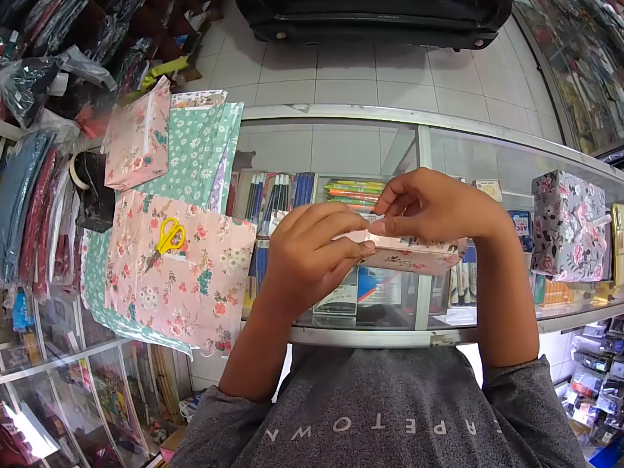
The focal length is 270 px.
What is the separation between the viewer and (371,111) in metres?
0.389

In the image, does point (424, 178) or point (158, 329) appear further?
point (158, 329)

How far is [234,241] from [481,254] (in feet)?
1.083

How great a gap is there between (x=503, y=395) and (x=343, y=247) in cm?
27.9

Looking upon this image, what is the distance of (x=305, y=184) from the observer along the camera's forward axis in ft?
1.976

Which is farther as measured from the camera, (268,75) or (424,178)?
(268,75)

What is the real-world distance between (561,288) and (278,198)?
0.823 metres

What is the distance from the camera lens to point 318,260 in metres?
0.250

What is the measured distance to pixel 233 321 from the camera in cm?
38.0

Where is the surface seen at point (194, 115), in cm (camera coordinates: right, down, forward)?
(-22.1, -21.8, 42.1)

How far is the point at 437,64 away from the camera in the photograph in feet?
4.692

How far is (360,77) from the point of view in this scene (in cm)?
149.4

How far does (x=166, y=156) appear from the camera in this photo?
410 millimetres

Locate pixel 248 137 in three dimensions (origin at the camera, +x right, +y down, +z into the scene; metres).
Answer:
(-0.393, -0.587, 1.521)

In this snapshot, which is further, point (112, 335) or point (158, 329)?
point (112, 335)

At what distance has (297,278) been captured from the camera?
261 millimetres

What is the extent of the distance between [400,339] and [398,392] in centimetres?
11.9

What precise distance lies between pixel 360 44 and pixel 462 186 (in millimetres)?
1832

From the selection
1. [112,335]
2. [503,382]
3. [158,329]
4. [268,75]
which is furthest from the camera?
[268,75]

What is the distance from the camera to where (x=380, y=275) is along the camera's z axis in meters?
0.553

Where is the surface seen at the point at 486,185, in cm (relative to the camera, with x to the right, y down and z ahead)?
(43.0, -12.5, 54.7)

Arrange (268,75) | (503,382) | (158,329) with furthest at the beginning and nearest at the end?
(268,75) → (158,329) → (503,382)

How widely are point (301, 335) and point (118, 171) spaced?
416 millimetres
